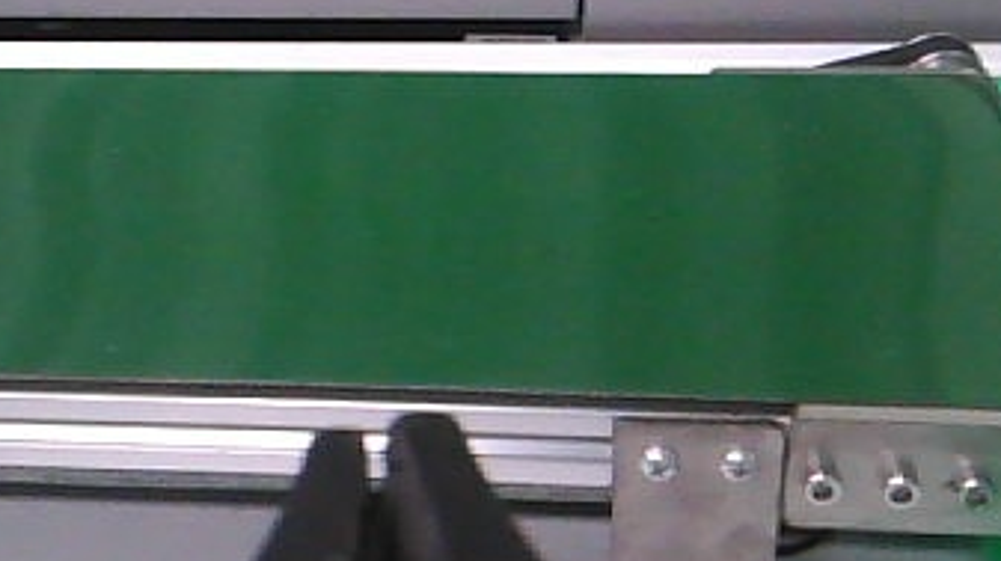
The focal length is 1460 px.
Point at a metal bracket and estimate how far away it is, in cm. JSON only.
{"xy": [693, 482], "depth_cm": 29.8}
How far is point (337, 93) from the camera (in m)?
0.42
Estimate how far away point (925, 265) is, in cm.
33.4
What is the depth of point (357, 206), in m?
0.37
